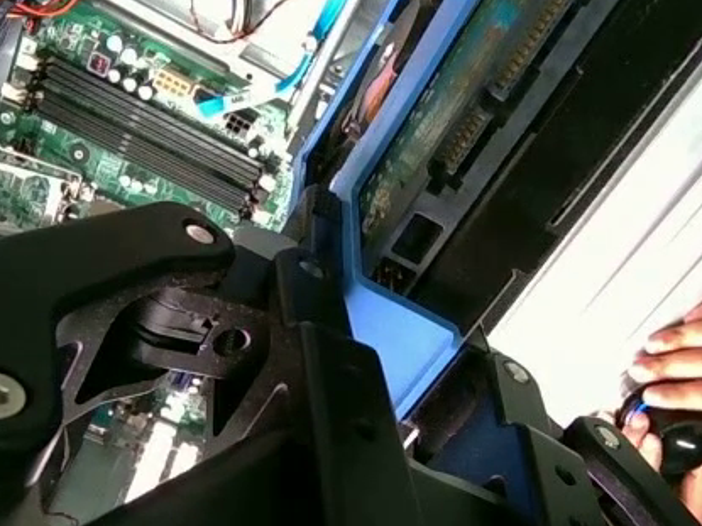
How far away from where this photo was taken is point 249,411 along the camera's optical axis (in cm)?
10.3

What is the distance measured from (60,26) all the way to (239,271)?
12.14 inches

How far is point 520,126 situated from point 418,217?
26 millimetres

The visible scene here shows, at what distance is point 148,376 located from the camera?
0.107m

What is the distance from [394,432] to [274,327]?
0.031 meters

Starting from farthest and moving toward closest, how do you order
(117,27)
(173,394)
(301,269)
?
(173,394)
(117,27)
(301,269)

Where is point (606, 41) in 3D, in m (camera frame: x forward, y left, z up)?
(0.118, -0.044, 0.038)

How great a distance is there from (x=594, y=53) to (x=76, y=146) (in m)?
0.340

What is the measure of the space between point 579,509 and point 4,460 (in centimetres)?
7.1

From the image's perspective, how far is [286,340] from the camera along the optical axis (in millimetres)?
99

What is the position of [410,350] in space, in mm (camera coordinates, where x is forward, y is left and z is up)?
(132, -12, -17)

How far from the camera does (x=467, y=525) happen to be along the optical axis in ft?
0.278

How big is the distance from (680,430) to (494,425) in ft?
1.265

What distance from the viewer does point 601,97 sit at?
0.399 feet

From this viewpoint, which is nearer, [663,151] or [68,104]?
[68,104]

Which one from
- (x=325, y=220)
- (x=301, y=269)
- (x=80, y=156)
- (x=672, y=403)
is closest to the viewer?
(x=301, y=269)

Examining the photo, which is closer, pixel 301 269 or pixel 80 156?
pixel 301 269

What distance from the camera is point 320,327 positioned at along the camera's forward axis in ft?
0.318

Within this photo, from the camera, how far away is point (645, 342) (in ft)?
1.509

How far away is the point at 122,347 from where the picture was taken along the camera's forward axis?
0.341ft

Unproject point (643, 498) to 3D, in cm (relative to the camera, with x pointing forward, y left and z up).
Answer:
(10.7, -4.8, -3.8)

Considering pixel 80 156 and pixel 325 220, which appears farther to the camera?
pixel 80 156

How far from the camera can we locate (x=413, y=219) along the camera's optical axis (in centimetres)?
13.7
